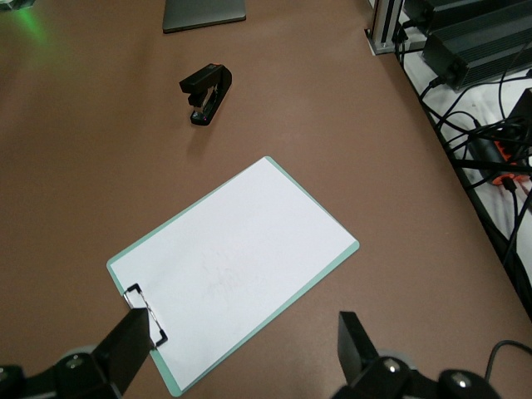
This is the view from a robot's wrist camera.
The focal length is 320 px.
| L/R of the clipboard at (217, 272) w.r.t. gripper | left |
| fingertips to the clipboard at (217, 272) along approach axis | 28 centimetres |
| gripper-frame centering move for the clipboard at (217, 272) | left: 6 centimetres and down: 7 centimetres |
